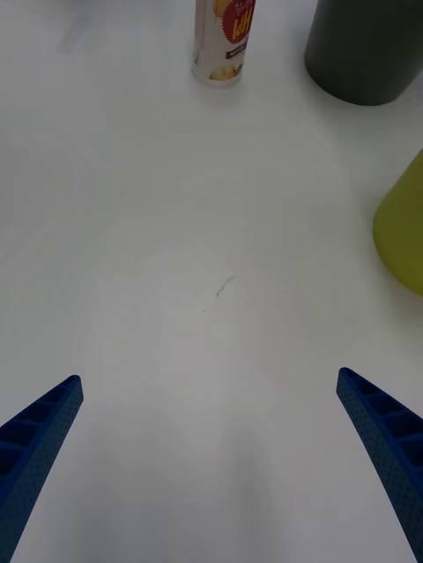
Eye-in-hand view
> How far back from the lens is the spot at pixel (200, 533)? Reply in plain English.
Relative to the camera, the spot at pixel (200, 533) sits at a depth of 26.1 centimetres.
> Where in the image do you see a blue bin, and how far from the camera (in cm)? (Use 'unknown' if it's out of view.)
unknown
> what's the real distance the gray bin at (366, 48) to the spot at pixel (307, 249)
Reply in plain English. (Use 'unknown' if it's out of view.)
The actual distance between the gray bin at (366, 48) and the spot at pixel (307, 249) is close to 25.4 centimetres.
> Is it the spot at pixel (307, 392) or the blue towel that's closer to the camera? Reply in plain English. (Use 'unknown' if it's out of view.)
unknown
